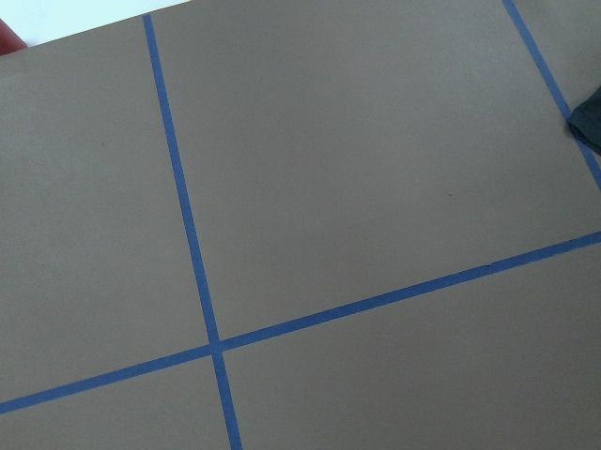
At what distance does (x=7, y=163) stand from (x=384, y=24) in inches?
17.63

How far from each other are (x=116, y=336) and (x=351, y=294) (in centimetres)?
23.0

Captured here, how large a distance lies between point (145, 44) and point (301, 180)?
10.02 inches

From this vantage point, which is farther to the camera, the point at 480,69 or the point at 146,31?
the point at 146,31

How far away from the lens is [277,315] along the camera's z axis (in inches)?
16.37

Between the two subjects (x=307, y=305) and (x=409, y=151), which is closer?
(x=307, y=305)

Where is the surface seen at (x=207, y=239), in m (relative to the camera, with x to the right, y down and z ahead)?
(-0.095, 0.012, 0.441)

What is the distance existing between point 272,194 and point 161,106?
16.7 centimetres

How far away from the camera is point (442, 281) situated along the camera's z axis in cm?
41.2

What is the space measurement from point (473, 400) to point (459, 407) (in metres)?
0.01

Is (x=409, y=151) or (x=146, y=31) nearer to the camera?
(x=409, y=151)

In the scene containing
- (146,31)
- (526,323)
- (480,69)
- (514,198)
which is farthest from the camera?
(146,31)

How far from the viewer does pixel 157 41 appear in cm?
51.0

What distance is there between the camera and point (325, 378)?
397mm

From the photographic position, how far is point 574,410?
37.4 centimetres

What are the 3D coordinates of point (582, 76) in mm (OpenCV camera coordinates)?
(296, -159, 457)

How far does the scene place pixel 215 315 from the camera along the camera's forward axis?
0.42m

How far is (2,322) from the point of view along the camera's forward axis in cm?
43.4

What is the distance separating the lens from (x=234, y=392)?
400mm

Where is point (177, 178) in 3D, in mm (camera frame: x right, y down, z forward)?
(-130, -52, 462)

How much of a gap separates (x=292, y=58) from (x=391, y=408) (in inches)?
14.80

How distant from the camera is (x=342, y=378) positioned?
396 mm

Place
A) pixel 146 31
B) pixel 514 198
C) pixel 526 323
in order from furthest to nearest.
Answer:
pixel 146 31 → pixel 514 198 → pixel 526 323
